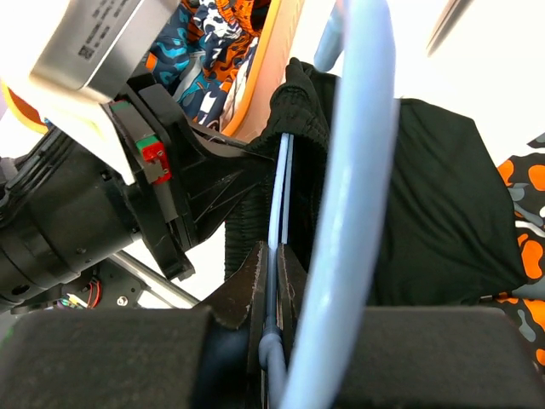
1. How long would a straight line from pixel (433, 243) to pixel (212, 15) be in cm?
36.4
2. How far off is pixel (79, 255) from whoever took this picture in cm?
14.4
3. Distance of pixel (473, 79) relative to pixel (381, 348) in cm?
51.1
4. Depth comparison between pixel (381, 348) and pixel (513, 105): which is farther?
pixel (513, 105)
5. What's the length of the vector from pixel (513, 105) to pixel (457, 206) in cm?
15.9
